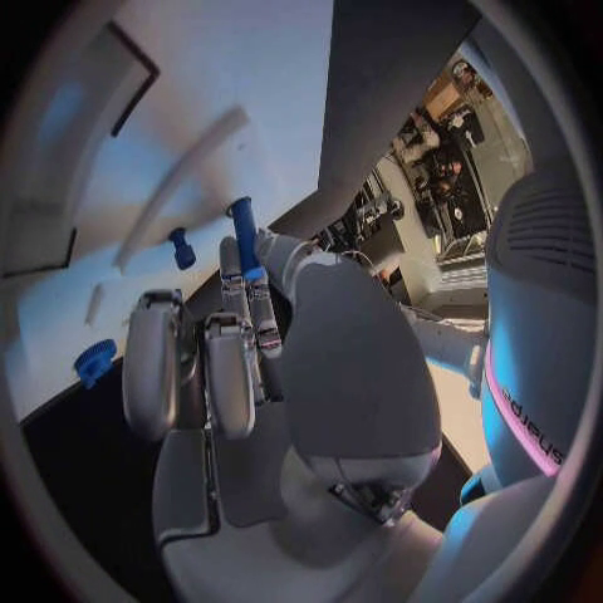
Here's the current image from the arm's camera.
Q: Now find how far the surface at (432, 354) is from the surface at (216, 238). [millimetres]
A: 512 millimetres
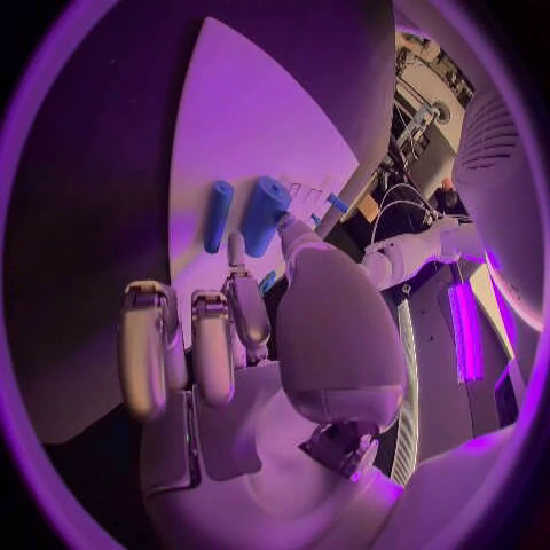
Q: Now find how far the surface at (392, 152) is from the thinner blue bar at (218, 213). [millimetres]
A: 850 millimetres
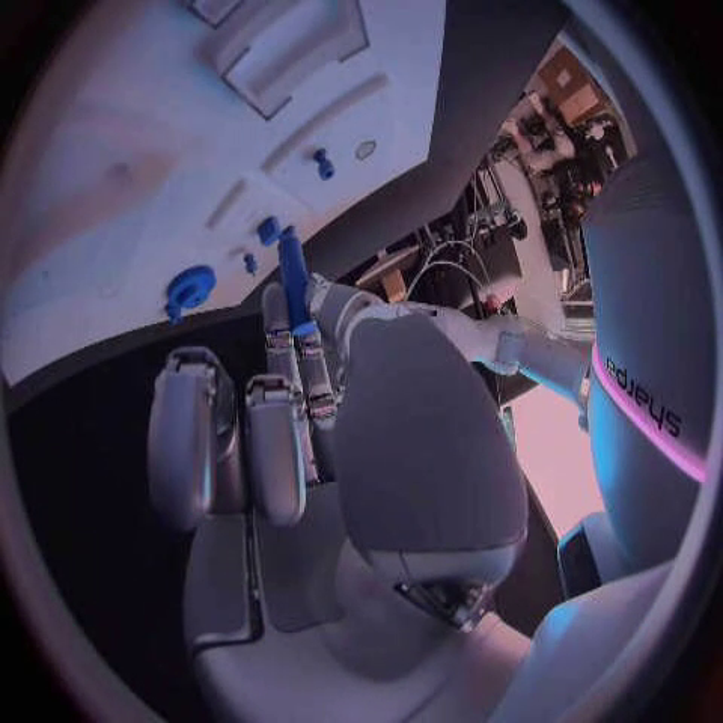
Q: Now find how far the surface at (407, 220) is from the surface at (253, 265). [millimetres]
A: 399 millimetres
